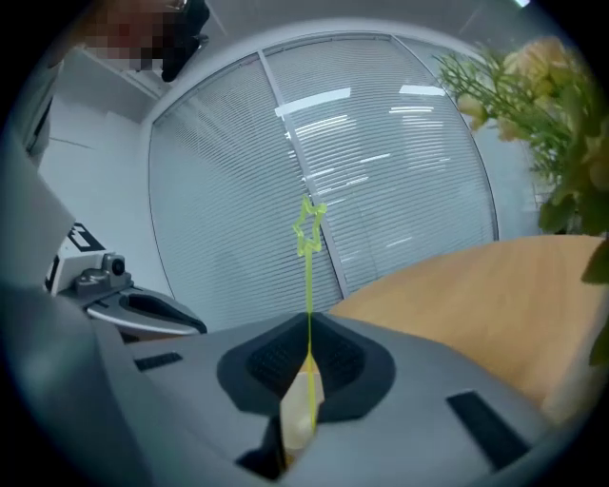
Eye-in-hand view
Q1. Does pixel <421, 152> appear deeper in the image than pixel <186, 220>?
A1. No

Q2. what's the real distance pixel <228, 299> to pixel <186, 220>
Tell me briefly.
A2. That's roughly 520 mm.

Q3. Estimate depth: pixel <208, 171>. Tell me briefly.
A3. The depth is 647 mm.

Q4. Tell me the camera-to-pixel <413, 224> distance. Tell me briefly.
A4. Somewhere near 572 mm.

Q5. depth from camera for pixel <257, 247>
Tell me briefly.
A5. The depth is 673 mm.

